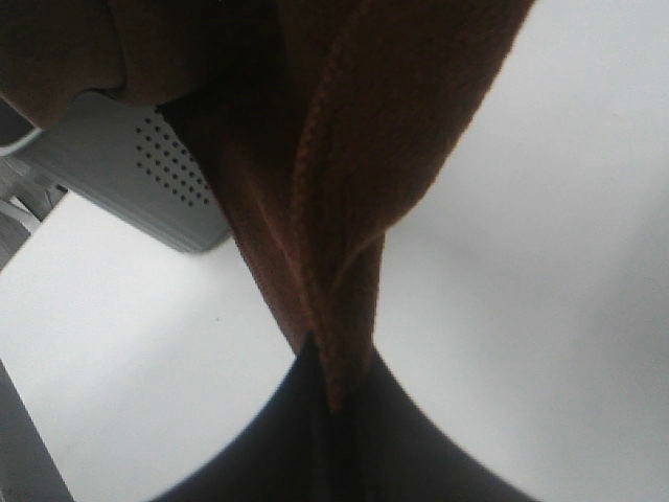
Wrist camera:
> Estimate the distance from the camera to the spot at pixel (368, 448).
~73 mm.
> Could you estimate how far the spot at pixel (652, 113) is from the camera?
~327 mm.
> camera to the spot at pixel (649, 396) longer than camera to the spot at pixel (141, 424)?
No.
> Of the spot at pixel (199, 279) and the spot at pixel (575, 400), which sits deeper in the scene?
The spot at pixel (199, 279).
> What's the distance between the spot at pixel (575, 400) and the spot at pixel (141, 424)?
~316 mm.
